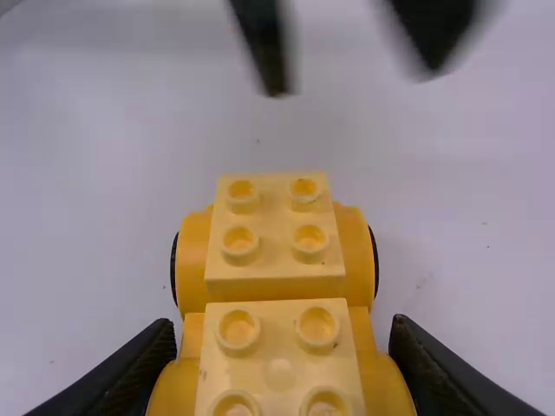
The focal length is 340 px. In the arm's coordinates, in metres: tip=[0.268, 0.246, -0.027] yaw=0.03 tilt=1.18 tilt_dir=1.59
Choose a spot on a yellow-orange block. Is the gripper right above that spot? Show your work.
Yellow-orange block: pixel (274, 246)
Going straight down, the gripper lands at: (281, 336)
Error right in the picture ≈ -0.001 m
Error up in the picture ≈ 0.010 m
Picture right, in the arm's axes = (cos(yaw), sin(yaw)) = (cos(0.03), sin(0.03)) = (1.000, 0.030)
Picture up, in the arm's axes = (-sin(yaw), cos(yaw)) = (-0.030, 1.000)
Move = error right * picture right + error up * picture up = -0.001 * (1.000, 0.030) + 0.010 * (-0.030, 1.000) = (-0.001, 0.010) m
New position = tip + move = (0.268, 0.246) + (-0.001, 0.010) = (0.267, 0.256) m
Length of the move = sqrt((-0.001)^2 + 0.010^2) = 0.010 m
Lined up (within 0.02 m)? 0.010 < 0.02, so yes
